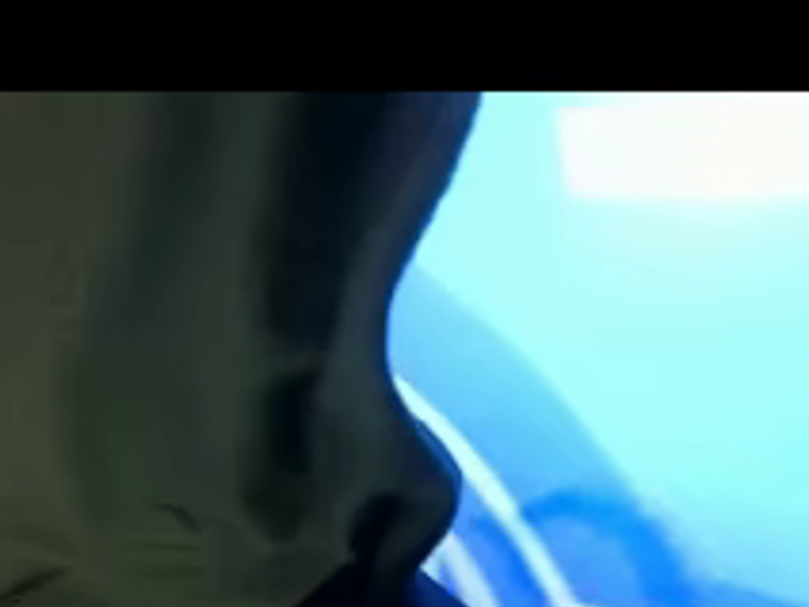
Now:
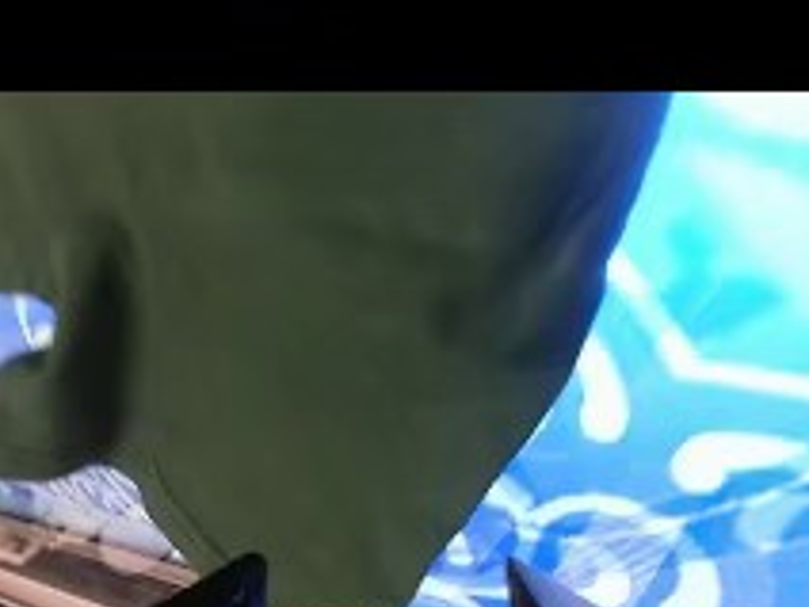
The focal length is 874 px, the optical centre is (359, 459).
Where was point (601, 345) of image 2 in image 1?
[469, 556]
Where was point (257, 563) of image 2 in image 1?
on the gripper
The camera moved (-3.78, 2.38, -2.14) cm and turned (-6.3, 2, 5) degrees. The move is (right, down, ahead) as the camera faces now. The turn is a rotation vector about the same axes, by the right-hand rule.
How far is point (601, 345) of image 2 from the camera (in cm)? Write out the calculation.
Same point in image 1: (469, 556)
Lens distortion: small
Corrected for the turn = (469, 556) rotated by (6.3, -2, -5) degrees = (441, 451)
Parallax in x = 441 - 601 = -160 px
Pixels from centre = 441 - 359 = 82 px
Depth = (focal length × move right - pixels from centre × move ahead) / parallax = (874 × (-3.78) - 82 × (-2.14)) / (-160) = (-3303.72 - (-175.48)) / (-160) = -3128.24 / (-160) = 19.6 cm
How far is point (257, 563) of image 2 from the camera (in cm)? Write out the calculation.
Same point in image 1: it moves with the camera, so can't triangulate
Depth ≈ 15.6 cm
